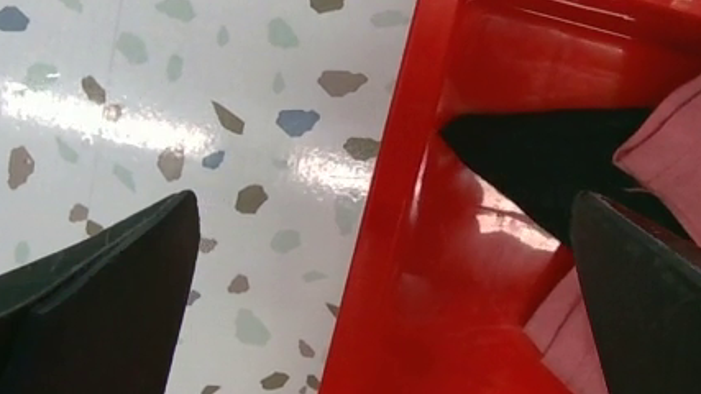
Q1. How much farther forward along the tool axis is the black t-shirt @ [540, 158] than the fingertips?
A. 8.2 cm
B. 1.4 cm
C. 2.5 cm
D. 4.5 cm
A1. A

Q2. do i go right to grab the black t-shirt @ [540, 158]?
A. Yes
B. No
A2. A

